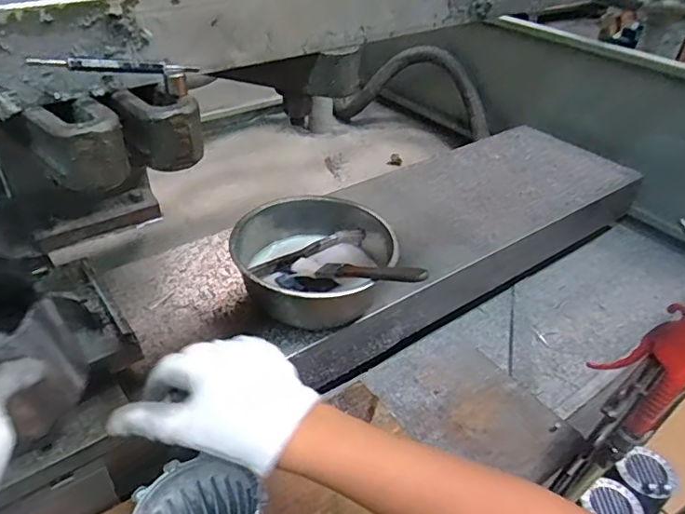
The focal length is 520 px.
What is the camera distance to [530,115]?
1.152m

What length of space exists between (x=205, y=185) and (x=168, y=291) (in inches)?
19.45

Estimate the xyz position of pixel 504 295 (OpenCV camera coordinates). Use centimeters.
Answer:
(25.3, 6.1, 83.3)

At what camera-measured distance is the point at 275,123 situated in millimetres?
1305

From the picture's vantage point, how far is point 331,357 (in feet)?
2.014

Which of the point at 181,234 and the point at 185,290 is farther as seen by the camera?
the point at 181,234

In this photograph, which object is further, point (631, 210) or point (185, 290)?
point (631, 210)

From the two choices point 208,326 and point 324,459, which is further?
point 208,326

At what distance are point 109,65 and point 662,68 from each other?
880mm

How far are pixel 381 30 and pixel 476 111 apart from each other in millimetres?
901

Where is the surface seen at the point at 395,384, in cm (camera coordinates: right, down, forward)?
(6.0, 14.7, 60.8)

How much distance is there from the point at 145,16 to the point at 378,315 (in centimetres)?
46.2

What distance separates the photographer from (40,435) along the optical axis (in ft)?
1.303

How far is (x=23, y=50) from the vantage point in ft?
0.670

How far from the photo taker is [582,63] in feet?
3.140

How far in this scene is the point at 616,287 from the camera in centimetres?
86.0

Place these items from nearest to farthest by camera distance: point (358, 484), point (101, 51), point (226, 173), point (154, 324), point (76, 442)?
point (101, 51)
point (358, 484)
point (76, 442)
point (154, 324)
point (226, 173)

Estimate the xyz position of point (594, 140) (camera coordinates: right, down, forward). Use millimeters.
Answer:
(498, -232, 1066)

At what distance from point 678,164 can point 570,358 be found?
392 mm

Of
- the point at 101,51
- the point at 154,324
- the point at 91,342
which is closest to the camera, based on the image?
the point at 101,51

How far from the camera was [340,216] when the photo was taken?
681mm

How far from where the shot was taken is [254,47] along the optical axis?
0.876 ft

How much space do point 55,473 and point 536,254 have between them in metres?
0.760
